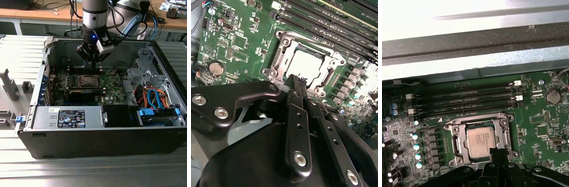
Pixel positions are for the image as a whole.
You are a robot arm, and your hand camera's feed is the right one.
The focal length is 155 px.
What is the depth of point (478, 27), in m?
0.247
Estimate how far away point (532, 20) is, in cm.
24.9
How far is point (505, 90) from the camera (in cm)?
22.5
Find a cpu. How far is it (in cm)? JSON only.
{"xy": [481, 141], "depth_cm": 22.0}
